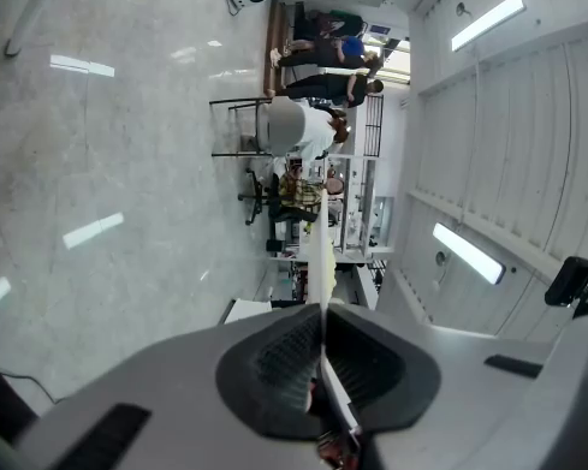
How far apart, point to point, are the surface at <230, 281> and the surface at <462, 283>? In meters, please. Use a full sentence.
The distance of the surface at <230, 281> from the surface at <462, 283> is about 2.5 m.
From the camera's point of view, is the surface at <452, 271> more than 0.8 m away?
yes
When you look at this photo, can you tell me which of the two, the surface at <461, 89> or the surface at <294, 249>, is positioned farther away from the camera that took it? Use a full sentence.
Seen from the camera, of the surface at <461, 89> and the surface at <294, 249> the further one is the surface at <294, 249>.
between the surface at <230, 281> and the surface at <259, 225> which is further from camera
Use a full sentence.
Checking the surface at <230, 281> against the surface at <259, 225>, the farther from the camera turns out to be the surface at <259, 225>.
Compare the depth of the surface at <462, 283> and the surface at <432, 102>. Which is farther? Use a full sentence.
Looking at the surface at <462, 283> and the surface at <432, 102>, the one further back is the surface at <432, 102>.
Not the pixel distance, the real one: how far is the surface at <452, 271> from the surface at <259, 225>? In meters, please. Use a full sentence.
The real-world distance between the surface at <452, 271> and the surface at <259, 225> is approximately 2.5 m.
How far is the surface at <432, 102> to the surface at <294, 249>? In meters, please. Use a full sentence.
Taking depth into account, the surface at <432, 102> and the surface at <294, 249> are 3.3 m apart.
